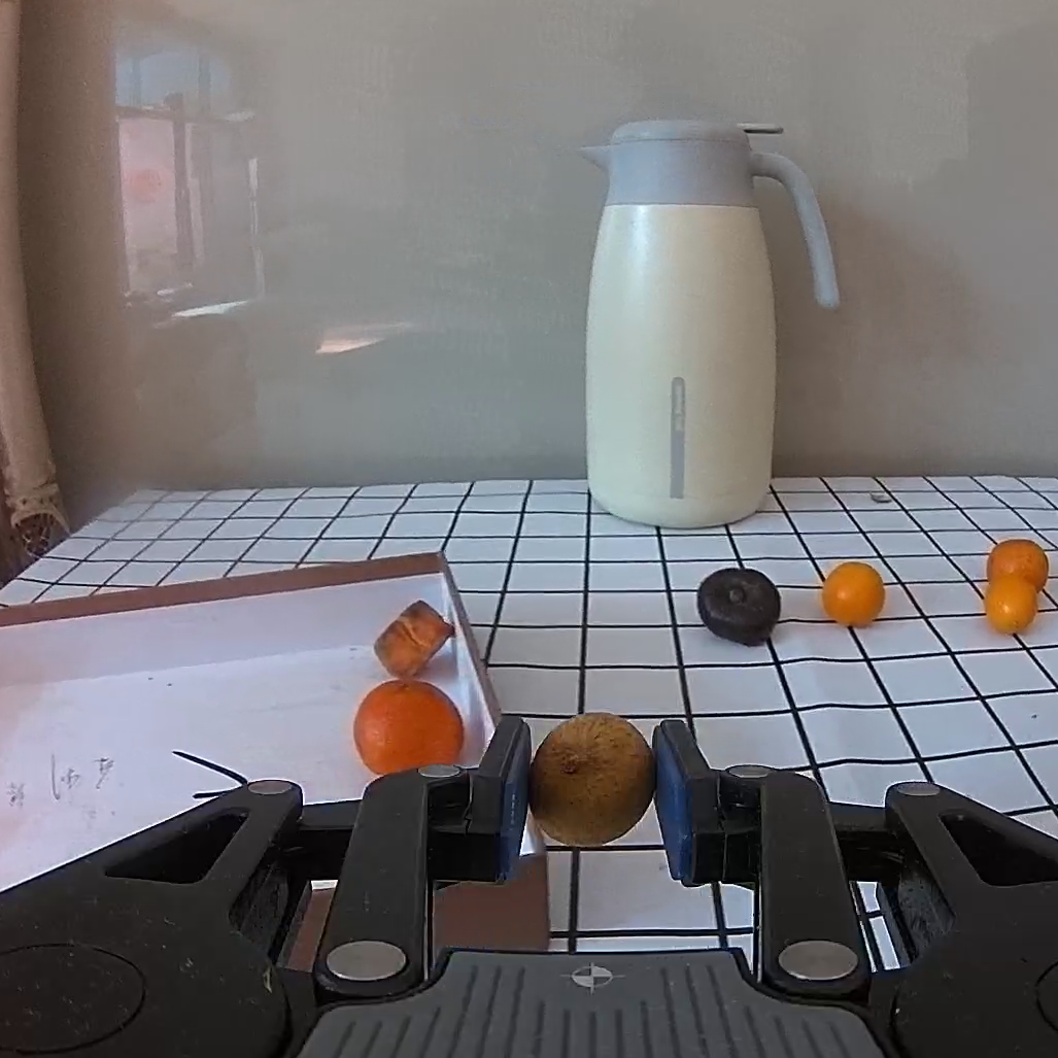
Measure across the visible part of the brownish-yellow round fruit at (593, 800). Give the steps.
Real span ~ 2.5 cm
Edges: (593, 713), (593, 848)
Span in the image = 848 - 713 = 135 px
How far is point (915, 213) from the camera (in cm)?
55.2
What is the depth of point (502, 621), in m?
0.413
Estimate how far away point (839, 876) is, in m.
0.074
